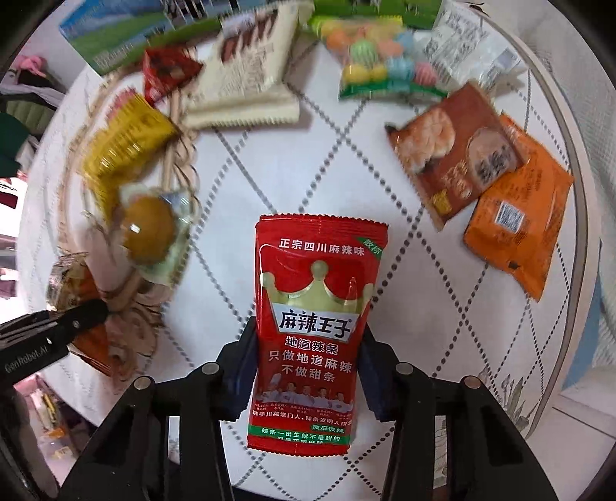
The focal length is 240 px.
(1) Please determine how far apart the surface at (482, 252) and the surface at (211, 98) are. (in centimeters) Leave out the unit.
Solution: 19.3
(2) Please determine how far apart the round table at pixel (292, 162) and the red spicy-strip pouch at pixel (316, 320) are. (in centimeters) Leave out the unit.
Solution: 7.9
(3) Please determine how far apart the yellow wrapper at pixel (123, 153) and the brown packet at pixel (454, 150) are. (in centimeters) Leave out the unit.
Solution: 22.4
